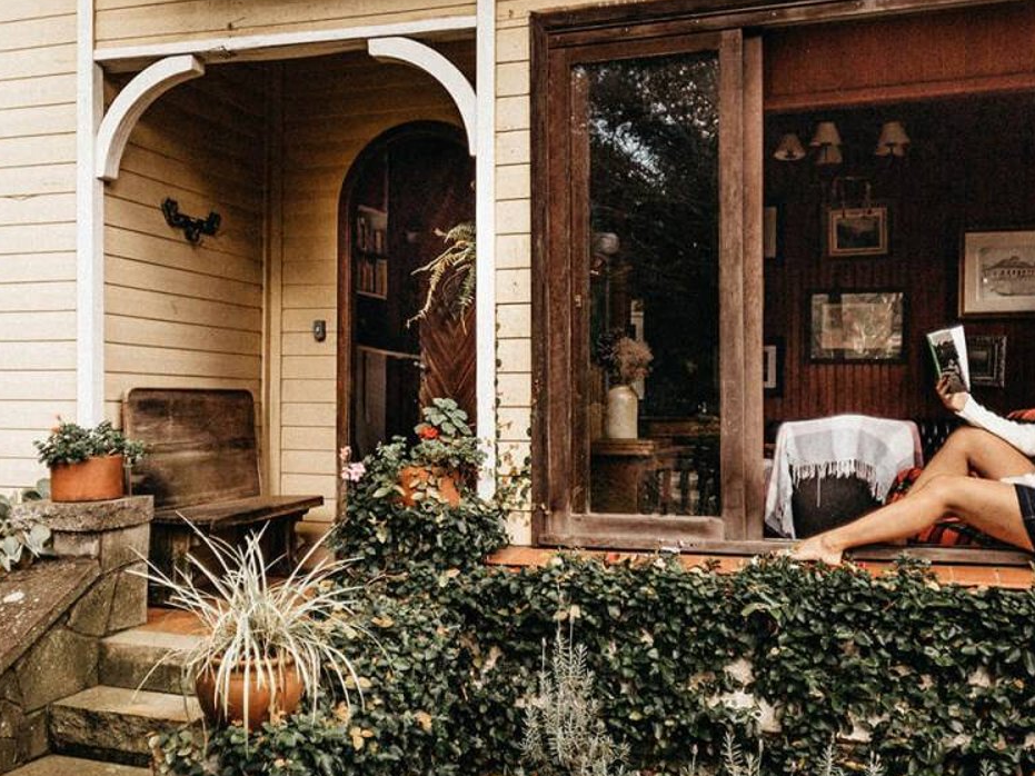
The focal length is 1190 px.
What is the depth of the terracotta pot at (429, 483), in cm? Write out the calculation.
Endpoints: (397, 487), (460, 485)
True size ≈ 24.8 cm
Apparent size = sqrt((460 - 397)^2 + (487 - 485)^2) = 63 px
Depth = focal length * true size / apparent size = 1190 * 24.8 / 63 = 468.4 cm
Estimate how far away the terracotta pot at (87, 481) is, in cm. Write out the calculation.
Endpoints: (48, 483), (126, 475)
True size ≈ 34.3 cm
Apparent size = sqrt((126 - 48)^2 + (483 - 475)^2) = 78 px
Depth = focal length * true size / apparent size = 1190 * 34.3 / 78 = 523.3 cm
